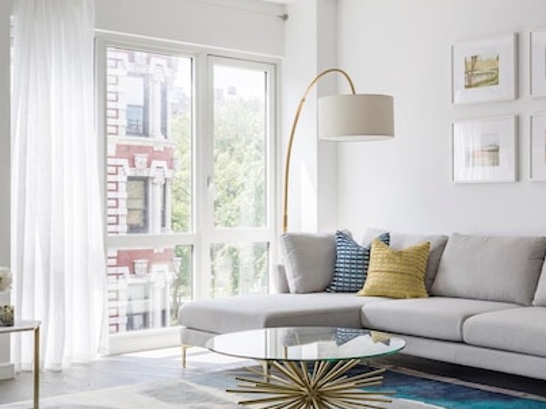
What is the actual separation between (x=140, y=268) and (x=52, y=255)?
85 centimetres

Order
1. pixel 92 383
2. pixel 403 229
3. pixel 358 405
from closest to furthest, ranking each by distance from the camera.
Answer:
pixel 358 405
pixel 92 383
pixel 403 229

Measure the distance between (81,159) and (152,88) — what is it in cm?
93

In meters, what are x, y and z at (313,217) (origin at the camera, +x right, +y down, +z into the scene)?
(0.32, 0.10, 6.85)

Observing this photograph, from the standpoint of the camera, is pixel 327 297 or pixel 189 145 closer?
pixel 327 297

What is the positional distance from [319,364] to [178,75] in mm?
3429

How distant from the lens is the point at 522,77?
222 inches

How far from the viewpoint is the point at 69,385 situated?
5213mm

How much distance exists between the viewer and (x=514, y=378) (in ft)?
17.0

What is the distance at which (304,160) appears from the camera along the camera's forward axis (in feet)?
22.9

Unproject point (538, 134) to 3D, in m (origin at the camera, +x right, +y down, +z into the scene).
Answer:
(1.73, -0.46, 5.52)

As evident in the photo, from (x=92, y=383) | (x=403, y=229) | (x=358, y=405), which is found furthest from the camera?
(x=403, y=229)

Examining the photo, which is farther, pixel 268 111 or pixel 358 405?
pixel 268 111

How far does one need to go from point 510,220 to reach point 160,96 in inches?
109

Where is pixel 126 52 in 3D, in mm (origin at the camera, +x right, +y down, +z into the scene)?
(-1080, -1129, 6448)

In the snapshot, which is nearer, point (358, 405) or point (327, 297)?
point (358, 405)

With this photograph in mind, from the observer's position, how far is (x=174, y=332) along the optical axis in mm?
6624

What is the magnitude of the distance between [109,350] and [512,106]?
3.28 metres

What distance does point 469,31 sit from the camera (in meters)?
5.95

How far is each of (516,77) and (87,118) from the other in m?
2.91

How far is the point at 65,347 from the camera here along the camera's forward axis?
19.3 ft

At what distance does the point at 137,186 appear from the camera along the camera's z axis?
644 cm

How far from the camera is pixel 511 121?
566cm
